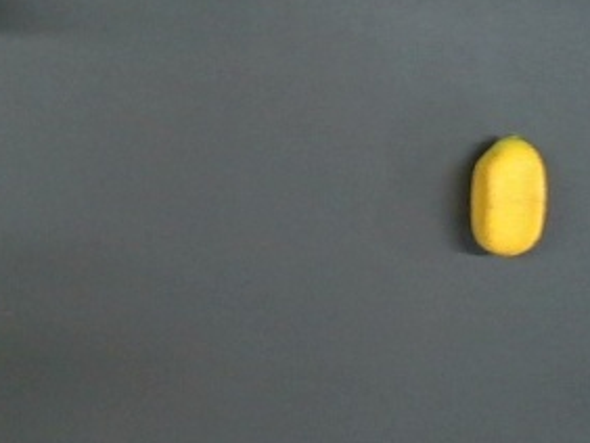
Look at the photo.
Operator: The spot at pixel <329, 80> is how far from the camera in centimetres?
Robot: ~58.9 centimetres
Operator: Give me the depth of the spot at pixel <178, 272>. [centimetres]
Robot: ~60.7 centimetres
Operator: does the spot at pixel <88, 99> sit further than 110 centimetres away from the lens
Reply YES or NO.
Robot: NO
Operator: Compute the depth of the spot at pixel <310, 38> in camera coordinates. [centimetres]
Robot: ~58.2 centimetres
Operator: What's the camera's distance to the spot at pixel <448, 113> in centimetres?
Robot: ~60.4 centimetres
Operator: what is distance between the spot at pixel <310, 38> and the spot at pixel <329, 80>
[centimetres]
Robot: ~3.3 centimetres
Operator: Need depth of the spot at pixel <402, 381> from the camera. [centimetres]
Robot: ~64.6 centimetres
